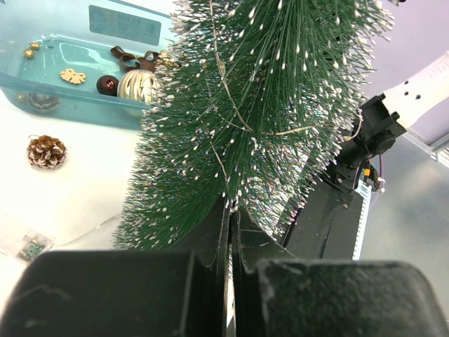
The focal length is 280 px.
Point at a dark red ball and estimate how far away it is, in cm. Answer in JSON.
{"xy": [106, 83], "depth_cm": 43.6}
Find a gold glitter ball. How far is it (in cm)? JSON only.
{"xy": [29, 53], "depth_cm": 43.9}
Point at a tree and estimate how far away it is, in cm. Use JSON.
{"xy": [247, 122], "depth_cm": 13.1}
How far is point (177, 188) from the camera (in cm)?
16.5
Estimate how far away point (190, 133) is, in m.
0.147
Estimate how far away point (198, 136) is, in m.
0.144
